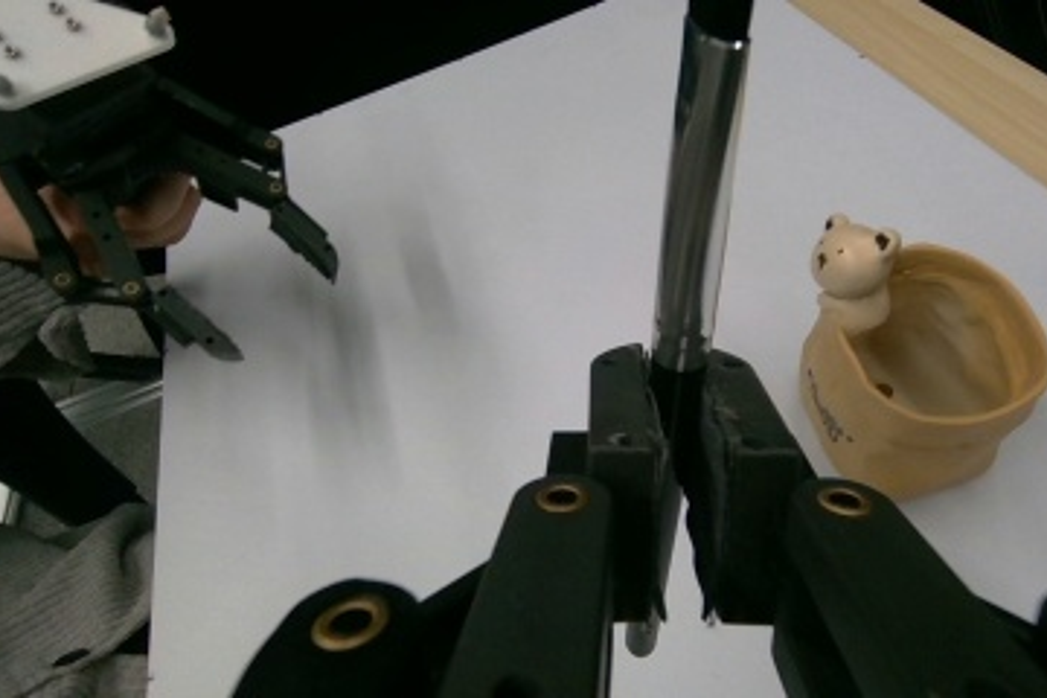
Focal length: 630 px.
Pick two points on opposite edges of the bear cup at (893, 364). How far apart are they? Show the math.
Real span ≈ 7.7 cm
Edges: (810, 336), (1030, 410)
Span in the image = sqrt((1030 - 810)^2 + (410 - 336)^2) = 232 px
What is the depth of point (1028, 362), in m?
0.214
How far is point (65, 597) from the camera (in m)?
0.368
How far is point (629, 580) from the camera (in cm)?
8.1
